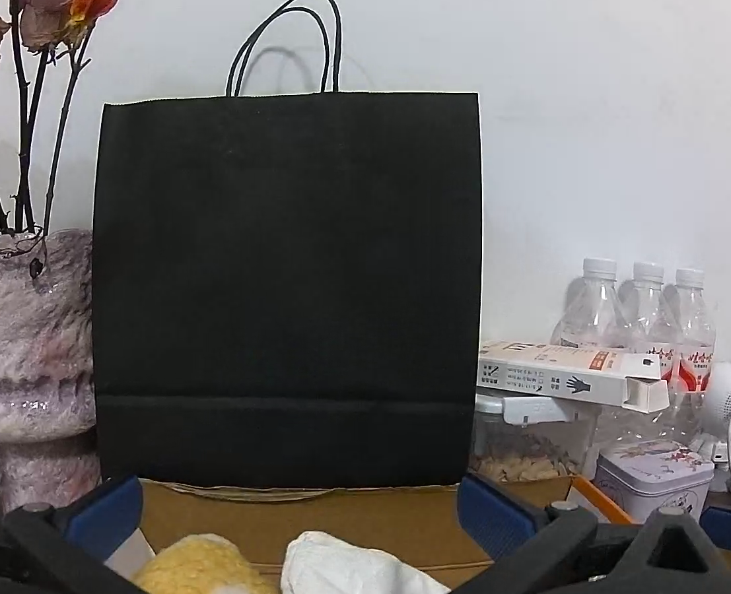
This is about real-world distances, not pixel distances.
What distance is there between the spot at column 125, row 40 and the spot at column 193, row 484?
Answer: 392 millimetres
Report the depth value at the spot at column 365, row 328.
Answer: 306 millimetres
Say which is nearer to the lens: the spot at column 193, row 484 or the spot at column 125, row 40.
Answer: The spot at column 193, row 484
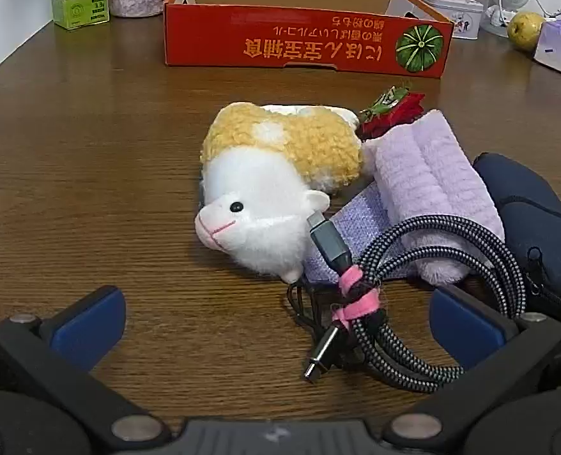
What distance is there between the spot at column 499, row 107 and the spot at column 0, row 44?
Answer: 866 millimetres
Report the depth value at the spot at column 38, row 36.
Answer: 590 millimetres
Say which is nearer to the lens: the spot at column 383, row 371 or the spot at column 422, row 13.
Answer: The spot at column 383, row 371
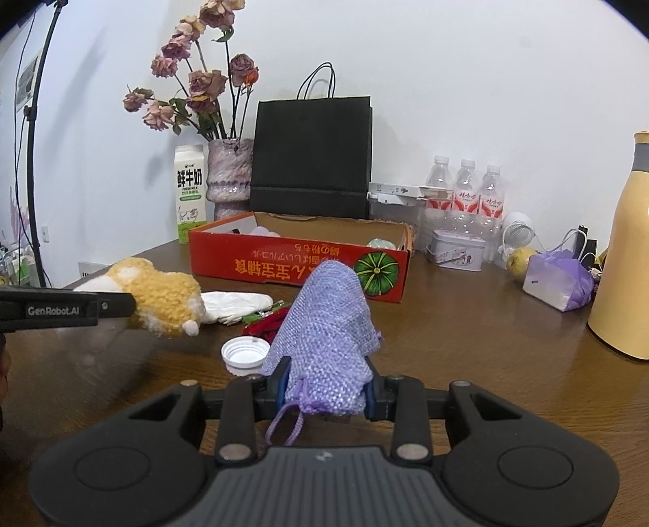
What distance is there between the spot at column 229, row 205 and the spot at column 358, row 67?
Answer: 458 millimetres
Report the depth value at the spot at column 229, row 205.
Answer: 649 millimetres
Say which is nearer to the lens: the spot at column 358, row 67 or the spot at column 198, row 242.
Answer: The spot at column 198, row 242
